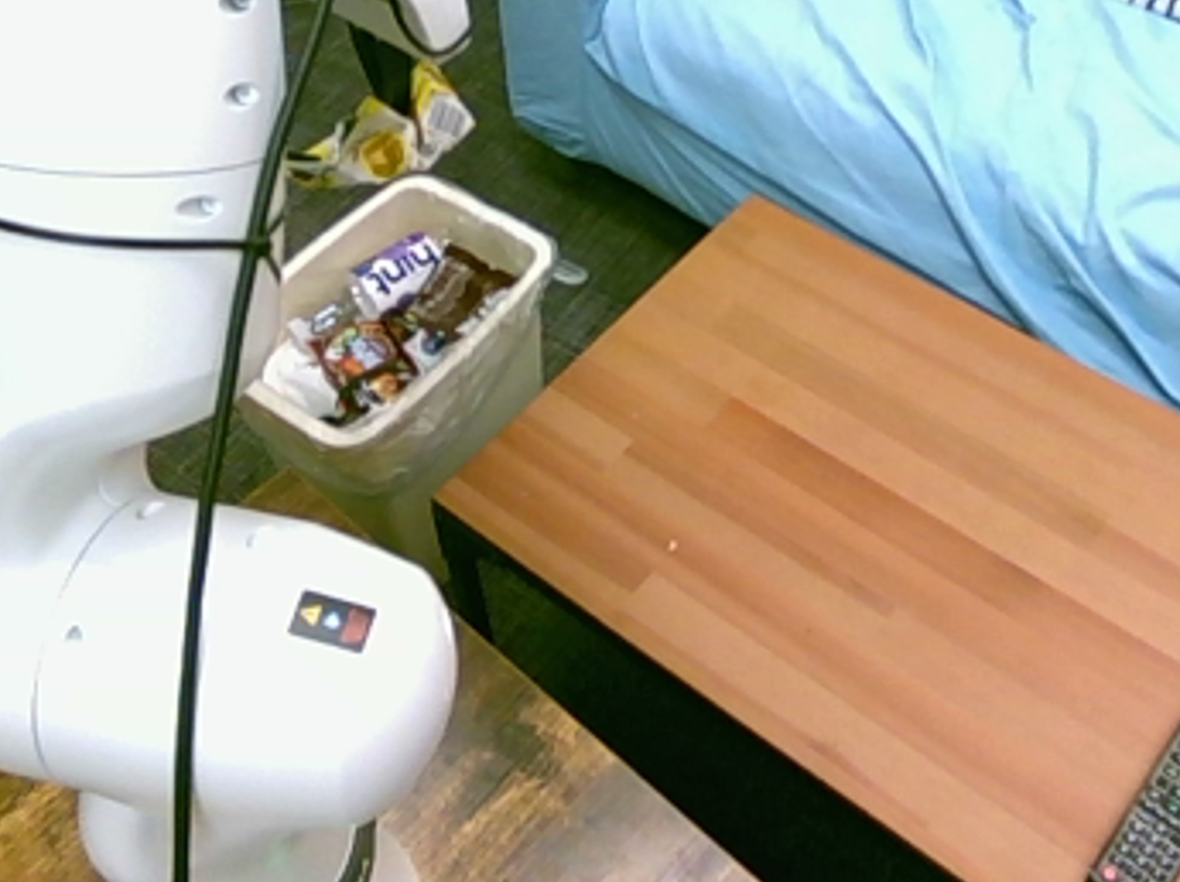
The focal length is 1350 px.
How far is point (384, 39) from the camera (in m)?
1.055
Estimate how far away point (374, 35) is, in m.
1.064
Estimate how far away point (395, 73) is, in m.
1.087
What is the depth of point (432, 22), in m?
0.978
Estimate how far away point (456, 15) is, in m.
0.991
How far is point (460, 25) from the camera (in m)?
0.997
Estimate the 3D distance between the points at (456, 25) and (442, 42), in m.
0.016
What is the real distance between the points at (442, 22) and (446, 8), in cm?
1.0
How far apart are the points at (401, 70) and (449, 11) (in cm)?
12.2
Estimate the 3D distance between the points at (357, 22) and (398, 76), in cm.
5.4
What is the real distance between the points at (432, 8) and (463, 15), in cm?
3.0
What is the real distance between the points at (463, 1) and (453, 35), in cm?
2.6
